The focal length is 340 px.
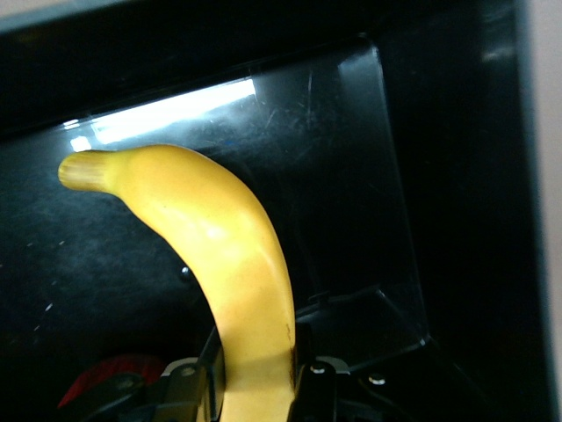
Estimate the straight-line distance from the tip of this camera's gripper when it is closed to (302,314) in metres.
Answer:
0.074

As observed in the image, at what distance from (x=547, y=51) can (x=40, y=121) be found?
271 mm

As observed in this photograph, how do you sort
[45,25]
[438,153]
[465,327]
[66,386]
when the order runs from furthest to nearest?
[66,386] > [465,327] > [438,153] > [45,25]

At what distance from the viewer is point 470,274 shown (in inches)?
7.24

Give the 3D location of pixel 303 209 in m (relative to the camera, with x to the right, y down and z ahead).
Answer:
(0.012, -0.003, 0.216)

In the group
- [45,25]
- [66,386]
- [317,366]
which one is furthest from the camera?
[66,386]

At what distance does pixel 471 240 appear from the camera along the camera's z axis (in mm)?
174

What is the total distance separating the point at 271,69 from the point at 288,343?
0.148 m

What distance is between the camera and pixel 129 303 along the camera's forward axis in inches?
8.59

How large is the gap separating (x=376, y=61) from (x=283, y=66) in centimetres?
5.7

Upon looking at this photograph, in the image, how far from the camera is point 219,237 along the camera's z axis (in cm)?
13.3

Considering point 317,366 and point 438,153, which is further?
point 438,153

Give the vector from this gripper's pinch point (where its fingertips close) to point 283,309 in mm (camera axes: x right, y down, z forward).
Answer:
(10, -24, -26)

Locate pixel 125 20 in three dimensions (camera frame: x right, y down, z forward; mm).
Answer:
(-47, -57, 100)

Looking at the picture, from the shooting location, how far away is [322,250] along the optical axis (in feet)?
0.738

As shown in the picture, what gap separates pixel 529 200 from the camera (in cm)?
13.3

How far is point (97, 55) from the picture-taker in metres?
0.118

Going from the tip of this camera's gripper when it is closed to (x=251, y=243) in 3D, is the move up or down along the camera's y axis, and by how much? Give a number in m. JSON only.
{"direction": "up", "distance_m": 0.051}

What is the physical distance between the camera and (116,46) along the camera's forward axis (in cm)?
11.5

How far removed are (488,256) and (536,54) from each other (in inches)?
4.23

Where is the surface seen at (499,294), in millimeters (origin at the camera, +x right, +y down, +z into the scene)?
(106, 39, 166)

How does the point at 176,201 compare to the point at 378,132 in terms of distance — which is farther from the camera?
the point at 378,132

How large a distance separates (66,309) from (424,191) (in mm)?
234

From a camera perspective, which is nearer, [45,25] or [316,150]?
[45,25]

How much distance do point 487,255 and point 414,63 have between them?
103 millimetres

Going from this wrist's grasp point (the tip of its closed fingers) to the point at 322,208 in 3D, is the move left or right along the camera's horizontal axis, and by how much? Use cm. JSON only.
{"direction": "right", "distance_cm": 3.5}

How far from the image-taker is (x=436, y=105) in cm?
16.8
